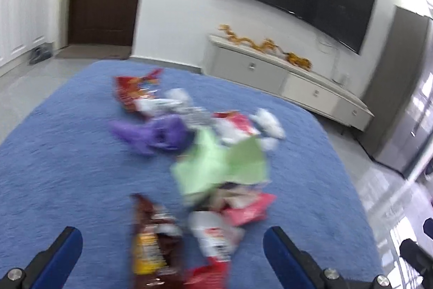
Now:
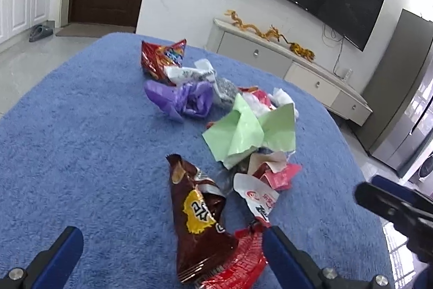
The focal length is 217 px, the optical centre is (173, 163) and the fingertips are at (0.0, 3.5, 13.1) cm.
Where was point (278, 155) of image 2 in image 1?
[244, 189]
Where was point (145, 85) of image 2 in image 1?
[114, 123]
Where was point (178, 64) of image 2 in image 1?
[152, 95]
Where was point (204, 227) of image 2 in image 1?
[155, 268]
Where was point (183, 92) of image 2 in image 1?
[153, 127]
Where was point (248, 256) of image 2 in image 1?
out of view
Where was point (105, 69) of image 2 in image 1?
[84, 103]
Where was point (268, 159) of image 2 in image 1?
[234, 194]
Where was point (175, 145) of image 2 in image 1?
[142, 182]
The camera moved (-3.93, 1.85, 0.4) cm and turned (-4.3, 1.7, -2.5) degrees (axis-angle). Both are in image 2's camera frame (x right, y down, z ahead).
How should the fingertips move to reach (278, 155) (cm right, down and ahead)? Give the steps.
Match in image 1: (244, 189)
Lens distortion: too large to triangulate
Depth ≈ 18.5 cm
Right of the camera ≈ 9.7 cm
Down from the camera ≈ -0.7 cm
From the fingertips = (right, down, depth) - fingertips = (9.7, -0.7, 18.5) - (0.0, 3.5, 13.1) = (9.7, -4.2, 5.4) cm
Between the fingers? no
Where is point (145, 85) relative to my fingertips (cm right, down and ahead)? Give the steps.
Match in image 1: (114, 123)
Lens distortion: small
With the camera's turn undone = (114, 123) rotated by (4.3, -1.7, 2.5) degrees = (108, 103)
Parallax in x = 108 - 145 = -37 px
Pixels from centre = 108 - 173 = -65 px
Depth = (focal length · move right - pixels from centre · move ahead) / parallax = (217 · (-3.93) - (-65) · 0.4) / (-37) = (-852.81 - (-26)) / (-37) = -826.81 / (-37) = 22.3 cm
Right of the camera ≈ -3.0 cm
Down from the camera ≈ -8.5 cm
From the fingertips = (right, down, depth) - fingertips = (-3.0, -8.5, 22.3) - (0.0, 3.5, 13.1) = (-3.0, -12.0, 9.2) cm
Between the fingers? no
